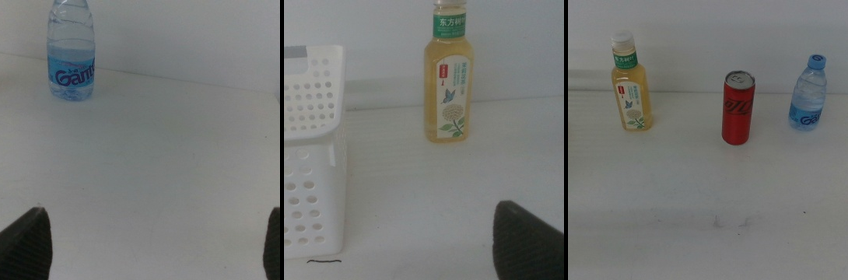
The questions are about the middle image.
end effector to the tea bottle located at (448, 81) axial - 36.2 cm
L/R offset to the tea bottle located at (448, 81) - right by 9.3 cm
